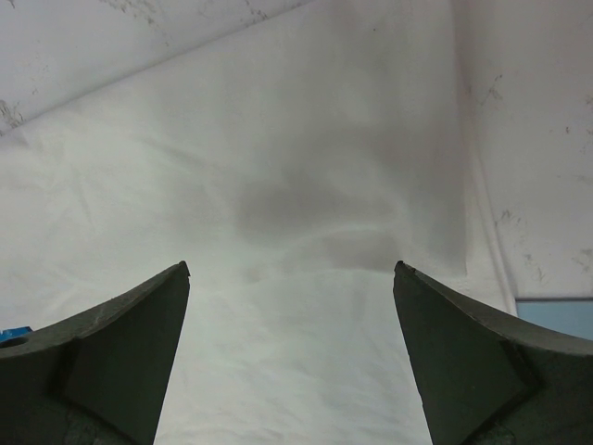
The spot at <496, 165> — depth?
6.2 in.

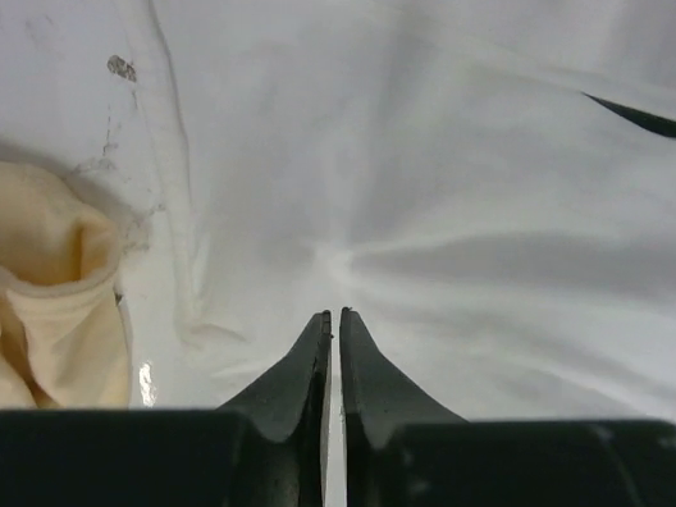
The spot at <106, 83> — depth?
6.2 in.

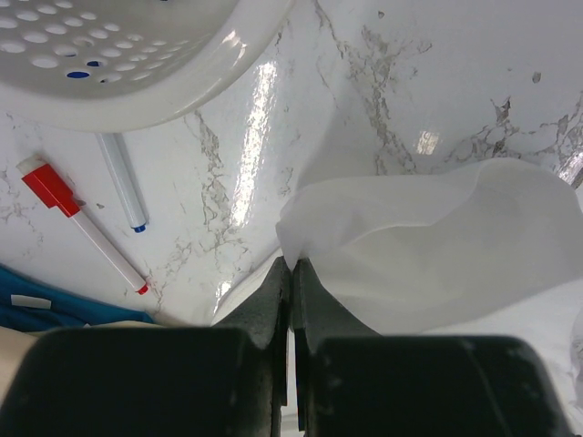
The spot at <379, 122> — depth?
7.3 in.

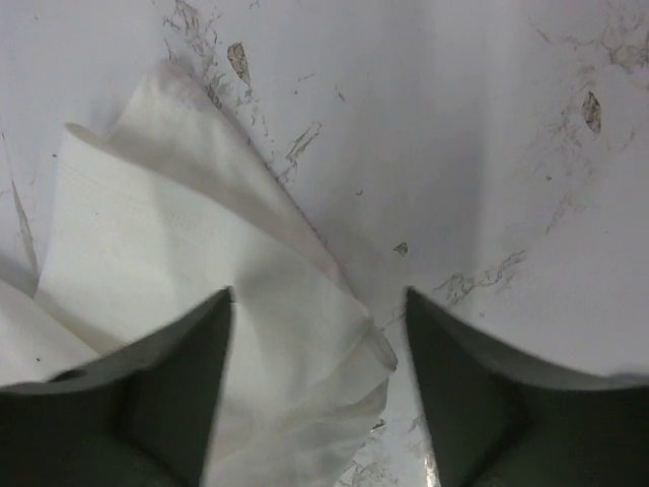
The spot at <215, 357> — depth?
4.8 in.

